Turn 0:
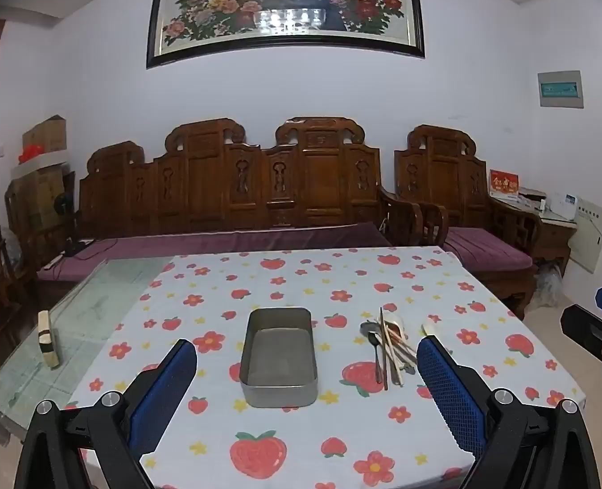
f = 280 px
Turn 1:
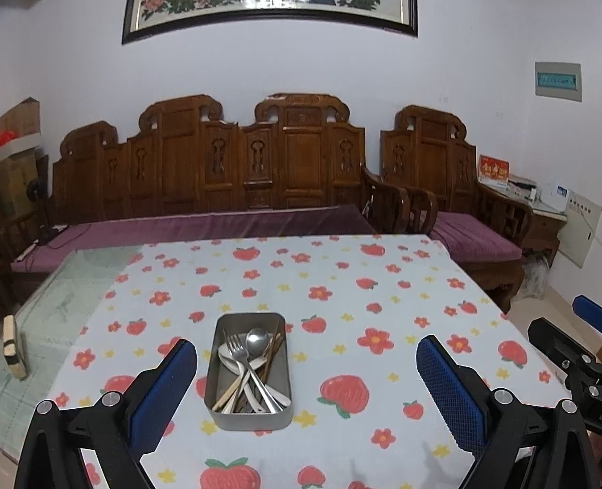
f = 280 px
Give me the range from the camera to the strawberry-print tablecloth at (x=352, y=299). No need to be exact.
About 2 feet.
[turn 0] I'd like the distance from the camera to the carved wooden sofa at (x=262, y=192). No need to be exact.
5 feet or so.
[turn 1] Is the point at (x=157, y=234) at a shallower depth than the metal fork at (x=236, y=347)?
No.
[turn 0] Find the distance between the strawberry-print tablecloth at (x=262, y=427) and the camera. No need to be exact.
Estimated at 1 foot.
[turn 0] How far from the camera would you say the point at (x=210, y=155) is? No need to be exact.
5 feet.
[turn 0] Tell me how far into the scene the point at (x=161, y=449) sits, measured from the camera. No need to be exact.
1 foot, roughly.
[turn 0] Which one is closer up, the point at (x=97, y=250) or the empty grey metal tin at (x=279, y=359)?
Pretty sure it's the empty grey metal tin at (x=279, y=359).
